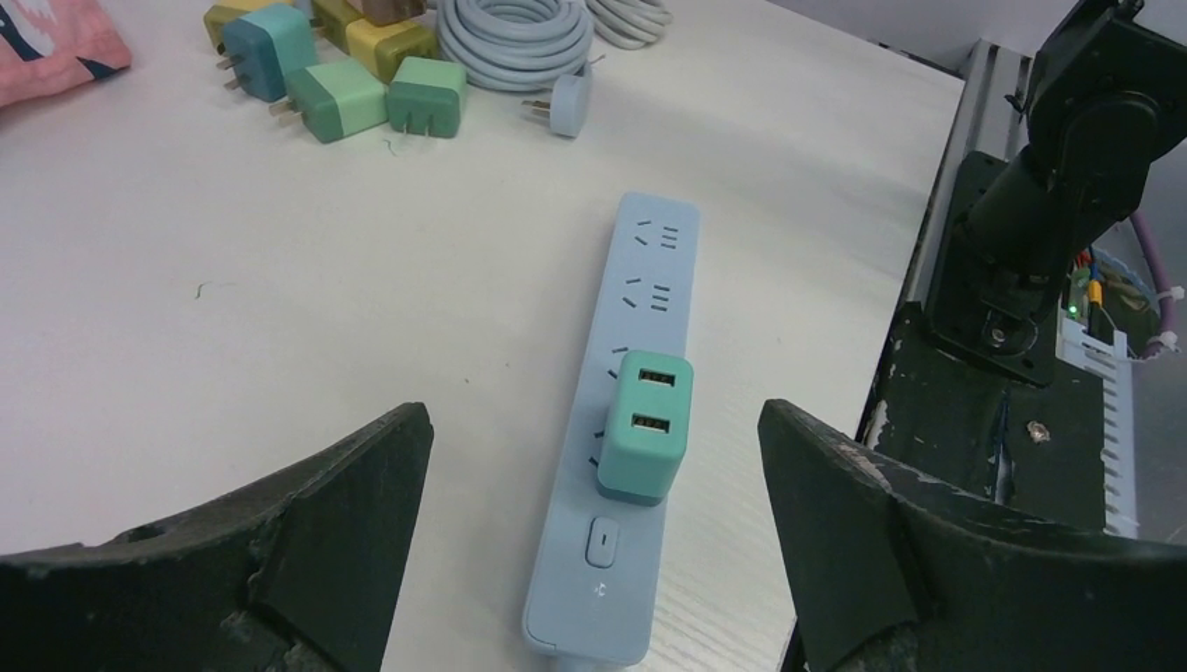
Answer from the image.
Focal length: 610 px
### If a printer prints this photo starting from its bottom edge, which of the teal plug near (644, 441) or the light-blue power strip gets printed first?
The light-blue power strip.

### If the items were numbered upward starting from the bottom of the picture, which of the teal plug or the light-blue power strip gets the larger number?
The teal plug.

